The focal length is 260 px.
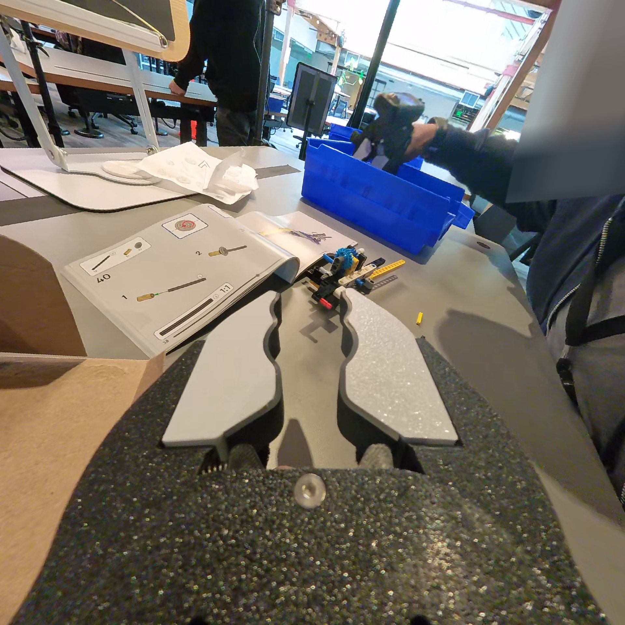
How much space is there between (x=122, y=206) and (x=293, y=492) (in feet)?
1.25

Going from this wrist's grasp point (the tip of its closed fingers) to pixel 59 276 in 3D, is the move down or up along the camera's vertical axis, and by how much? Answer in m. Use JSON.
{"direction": "up", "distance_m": 0.020}

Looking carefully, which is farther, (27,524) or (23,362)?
(23,362)

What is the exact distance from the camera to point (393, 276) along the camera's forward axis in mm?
386

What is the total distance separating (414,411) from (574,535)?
0.718 feet

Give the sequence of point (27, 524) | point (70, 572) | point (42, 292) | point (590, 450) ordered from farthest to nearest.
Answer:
1. point (590, 450)
2. point (42, 292)
3. point (27, 524)
4. point (70, 572)

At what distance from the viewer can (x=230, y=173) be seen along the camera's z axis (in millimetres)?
459

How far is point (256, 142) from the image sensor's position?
81.7cm

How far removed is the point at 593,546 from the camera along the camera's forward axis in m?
0.17

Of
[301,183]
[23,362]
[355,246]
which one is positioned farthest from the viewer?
[301,183]

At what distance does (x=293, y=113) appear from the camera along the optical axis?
65.97 inches

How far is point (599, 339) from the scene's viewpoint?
27.8cm

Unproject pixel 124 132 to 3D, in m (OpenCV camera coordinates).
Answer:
(-2.256, -2.159, 3.142)

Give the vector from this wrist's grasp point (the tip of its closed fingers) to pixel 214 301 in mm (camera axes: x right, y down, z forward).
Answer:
(-81, 0, 76)

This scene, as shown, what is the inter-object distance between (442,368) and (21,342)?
0.22 meters

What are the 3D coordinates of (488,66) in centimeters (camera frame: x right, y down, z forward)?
(316.3, -443.5, 472.2)

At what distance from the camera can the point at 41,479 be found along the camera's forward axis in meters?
0.12

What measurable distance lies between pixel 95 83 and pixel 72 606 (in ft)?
6.31

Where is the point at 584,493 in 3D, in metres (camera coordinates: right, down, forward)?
(0.208, 0.138, 0.200)

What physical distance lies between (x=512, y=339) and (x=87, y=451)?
434 millimetres

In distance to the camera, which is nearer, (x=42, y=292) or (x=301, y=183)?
(x=42, y=292)

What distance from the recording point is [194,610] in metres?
0.04

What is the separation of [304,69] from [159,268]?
6.233 ft

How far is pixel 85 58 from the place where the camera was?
1625 millimetres

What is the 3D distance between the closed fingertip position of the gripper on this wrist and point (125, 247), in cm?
20.3

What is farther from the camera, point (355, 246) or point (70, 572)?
point (355, 246)

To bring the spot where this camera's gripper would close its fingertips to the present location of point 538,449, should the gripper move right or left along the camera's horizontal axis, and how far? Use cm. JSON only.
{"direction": "right", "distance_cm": 19.1}
